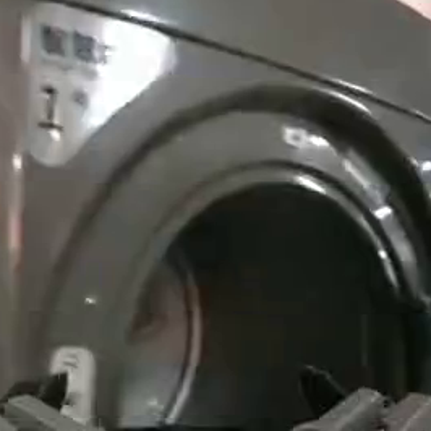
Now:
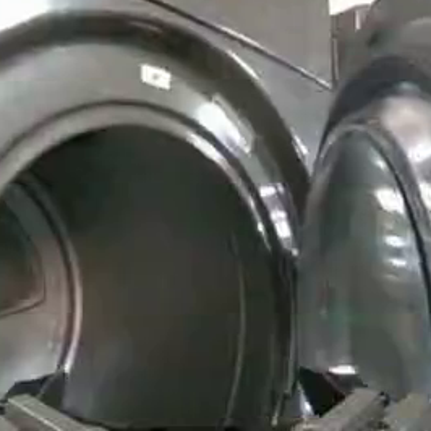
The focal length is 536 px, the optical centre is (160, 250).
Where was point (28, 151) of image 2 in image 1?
[186, 213]
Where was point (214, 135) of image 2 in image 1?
[346, 187]
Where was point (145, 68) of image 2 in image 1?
[285, 131]
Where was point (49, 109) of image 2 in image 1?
[205, 175]
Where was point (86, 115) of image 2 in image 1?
[234, 177]
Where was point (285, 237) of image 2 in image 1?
[414, 282]
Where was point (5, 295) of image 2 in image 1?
hidden
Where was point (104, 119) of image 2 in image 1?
[248, 179]
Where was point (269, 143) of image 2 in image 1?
[400, 193]
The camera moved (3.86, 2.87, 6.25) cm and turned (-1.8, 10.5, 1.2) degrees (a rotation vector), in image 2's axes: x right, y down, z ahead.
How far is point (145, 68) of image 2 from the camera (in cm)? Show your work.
Match in image 1: (285, 131)
Lens distortion: small
Corrected for the turn = (285, 131) rotated by (1.8, -10.5, -1.2) degrees = (183, 115)
Shift in y = 115 - 68 = 47 px
Pixels from centre = 115 - 250 = -135 px
Depth = (focal length * move down - pixels from centre * move ahead) / shift = (536 * 2.87 - (-135) * 6.25) / 47 = (1538.32 - (-843.75)) / 47 = 2382.07 / 47 = 50.7 cm
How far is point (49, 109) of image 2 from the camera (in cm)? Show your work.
Match in image 1: (205, 175)
Lens distortion: small
Corrected for the turn = (205, 175) rotated by (1.8, -10.5, -1.2) degrees = (105, 158)
Shift in x = 105 - 49 = 56 px
Pixels from centre = 105 - 160 = -55 px
Depth = (focal length * move right - pixels from centre * move ahead) / shift = (536 * 3.86 - (-55) * 6.25) / 56 = (2068.96 - (-343.75)) / 56 = 2412.71 / 56 = 43.1 cm
